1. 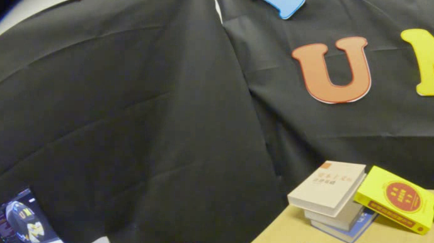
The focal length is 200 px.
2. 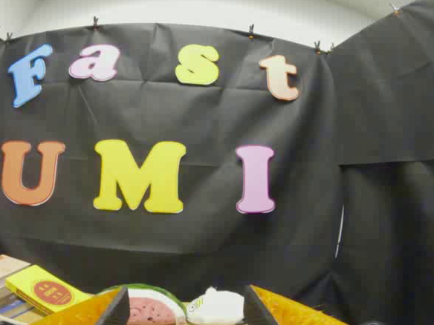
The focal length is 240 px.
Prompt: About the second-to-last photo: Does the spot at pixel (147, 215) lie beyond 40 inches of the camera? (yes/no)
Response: No.

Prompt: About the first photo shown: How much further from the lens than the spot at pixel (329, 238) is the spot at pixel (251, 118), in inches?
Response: Depth-wise, the spot at pixel (251, 118) exceeds the spot at pixel (329, 238) by 21.4 inches.

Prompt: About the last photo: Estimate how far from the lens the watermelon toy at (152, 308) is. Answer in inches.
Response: The z-distance from the camera to the watermelon toy at (152, 308) is 20.7 inches.

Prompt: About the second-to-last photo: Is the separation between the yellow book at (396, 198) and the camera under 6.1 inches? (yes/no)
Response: No.

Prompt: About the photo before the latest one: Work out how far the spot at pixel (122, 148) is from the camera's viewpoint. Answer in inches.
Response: The distance from the camera to the spot at pixel (122, 148) is 29.1 inches.

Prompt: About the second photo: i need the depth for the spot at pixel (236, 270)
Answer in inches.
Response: From the lens, the spot at pixel (236, 270) is about 34.6 inches away.

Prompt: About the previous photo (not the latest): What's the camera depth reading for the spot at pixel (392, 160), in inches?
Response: The picture puts the spot at pixel (392, 160) at a depth of 22.0 inches.

